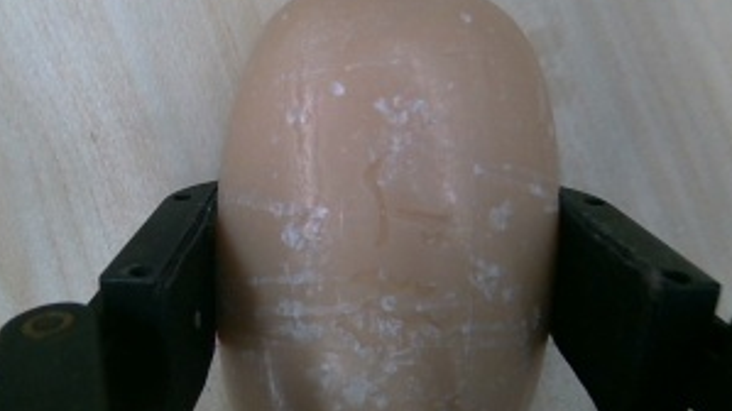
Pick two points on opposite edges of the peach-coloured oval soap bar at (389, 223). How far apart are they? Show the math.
True size ≈ 5.1 cm
Opposite edges: (219, 223), (556, 223)
Apparent size = 556 − 219 = 337 px
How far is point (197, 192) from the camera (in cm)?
9.6
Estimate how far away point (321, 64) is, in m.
0.074
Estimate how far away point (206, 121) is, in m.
0.109
